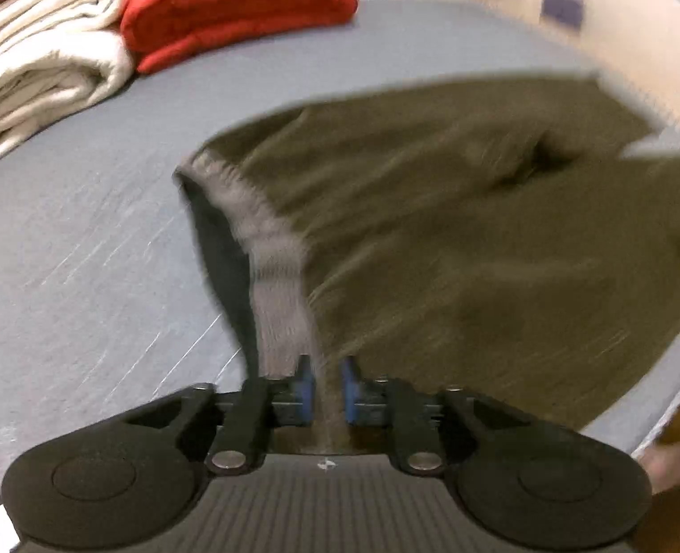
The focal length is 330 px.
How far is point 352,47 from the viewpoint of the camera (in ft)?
1.89

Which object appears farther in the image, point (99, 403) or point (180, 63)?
point (180, 63)

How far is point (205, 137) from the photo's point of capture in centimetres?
39.6

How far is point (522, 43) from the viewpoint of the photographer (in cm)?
68.0

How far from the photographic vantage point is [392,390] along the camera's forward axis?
10.0 cm

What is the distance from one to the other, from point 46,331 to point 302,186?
305 millimetres

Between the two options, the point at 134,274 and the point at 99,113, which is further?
the point at 99,113

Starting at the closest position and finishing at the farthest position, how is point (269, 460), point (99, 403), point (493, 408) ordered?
point (269, 460) < point (493, 408) < point (99, 403)

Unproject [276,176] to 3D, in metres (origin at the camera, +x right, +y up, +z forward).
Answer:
(-0.056, 0.089, 0.284)

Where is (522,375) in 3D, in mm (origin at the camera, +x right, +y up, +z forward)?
(114, -61, 180)

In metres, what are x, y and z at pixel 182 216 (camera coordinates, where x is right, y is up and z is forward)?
(-0.161, 0.062, 0.311)

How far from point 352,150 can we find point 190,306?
0.655ft

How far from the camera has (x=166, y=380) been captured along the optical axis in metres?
0.22

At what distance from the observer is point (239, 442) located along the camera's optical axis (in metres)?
0.07

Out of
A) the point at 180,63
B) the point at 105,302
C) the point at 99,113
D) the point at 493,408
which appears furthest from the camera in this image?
the point at 180,63

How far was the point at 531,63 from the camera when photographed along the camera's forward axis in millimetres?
573

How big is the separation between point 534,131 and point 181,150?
415 mm

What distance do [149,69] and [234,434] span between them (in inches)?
34.10

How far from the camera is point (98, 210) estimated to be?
0.33 meters

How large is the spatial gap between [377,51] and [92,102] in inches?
26.08

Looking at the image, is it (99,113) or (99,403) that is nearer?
(99,403)

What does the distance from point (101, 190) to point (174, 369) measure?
0.984ft

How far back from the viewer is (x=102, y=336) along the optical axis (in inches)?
9.46
